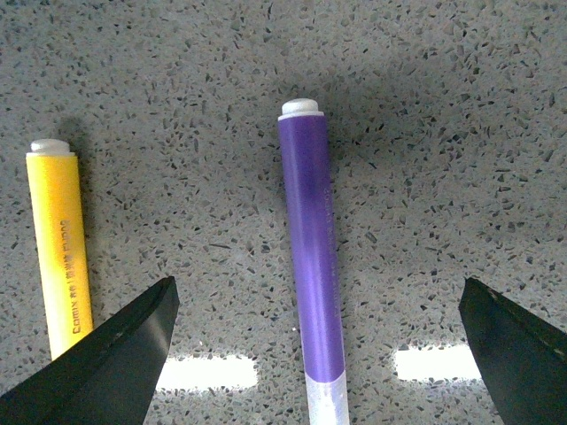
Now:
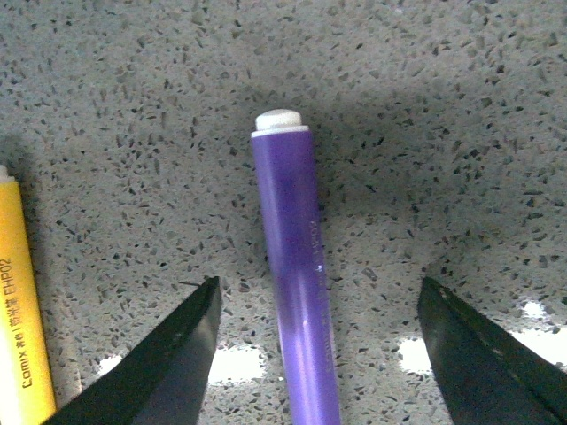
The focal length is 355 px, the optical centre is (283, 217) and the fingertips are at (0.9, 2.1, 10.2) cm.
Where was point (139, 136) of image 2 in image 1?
[182, 120]
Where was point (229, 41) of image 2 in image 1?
[260, 44]
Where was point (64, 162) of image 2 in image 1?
[117, 141]
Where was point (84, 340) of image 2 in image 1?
[124, 296]
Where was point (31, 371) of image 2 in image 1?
[80, 320]
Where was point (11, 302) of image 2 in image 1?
[68, 257]
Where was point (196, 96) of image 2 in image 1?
[232, 87]
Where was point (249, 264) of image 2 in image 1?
[270, 228]
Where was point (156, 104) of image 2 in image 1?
[198, 94]
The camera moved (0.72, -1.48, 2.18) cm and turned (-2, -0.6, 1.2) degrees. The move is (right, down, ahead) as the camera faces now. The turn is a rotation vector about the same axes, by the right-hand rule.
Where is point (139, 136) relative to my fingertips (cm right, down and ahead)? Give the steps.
In image 1: (182, 120)
Lens distortion: small
With the camera's turn undone = (182, 120) rotated by (2, 0.6, -1.2) degrees = (183, 109)
Parallax in x = 183 − 139 = 44 px
Pixels from centre = 183 − 283 = -100 px
Depth = (focal length × move right − pixels from centre × move ahead) ÷ parallax = (355 × 0.72 − (-100) × 2.18) ÷ 44 = (255.6 − (-218)) ÷ 44 = 473.6 ÷ 44 = 10.8 cm
Right of the camera = (x − centre x) × depth ÷ focal length = (139 − 283) × 10.8 ÷ 355 = -4.4 cm
Down from the camera = (y − centre y) × depth ÷ focal length = (136 − 217) × 10.8 ÷ 355 = -2.5 cm
From the fingertips = (right, down, depth) − fingertips = (-4.4, -2.5, 10.8) − (0.9, 2.1, 10.2) = (-5.3, -4.6, 0.6) cm
Would closing now pinch that exact spot? no
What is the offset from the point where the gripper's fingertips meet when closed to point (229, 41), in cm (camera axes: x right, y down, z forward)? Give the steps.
In image 1: (260, 44)
Lens distortion: small
With the camera's turn undone = (260, 44) rotated by (2, 0.6, -1.2) degrees = (260, 29)
Parallax in x = 260 − 229 = 31 px
Pixels from centre = 260 − 283 = -23 px
Depth = (focal length × move right − pixels from centre × move ahead) ÷ parallax = (355 × 0.72 − (-23) × 2.18) ÷ 31 = (255.6 − (-50.14)) ÷ 31 = 305.74 ÷ 31 = 9.9 cm
Right of the camera = (x − centre x) × depth ÷ focal length = (229 − 283) × 9.9 ÷ 355 = -1.5 cm
Down from the camera = (y − centre y) × depth ÷ focal length = (41 − 217) × 9.9 ÷ 355 = -4.9 cm
From the fingertips = (right, down, depth) − fingertips = (-1.5, -4.9, 9.9) − (0.9, 2.1, 10.2) = (-2.4, -7.0, -0.3) cm
Would closing now pinch that exact spot? no
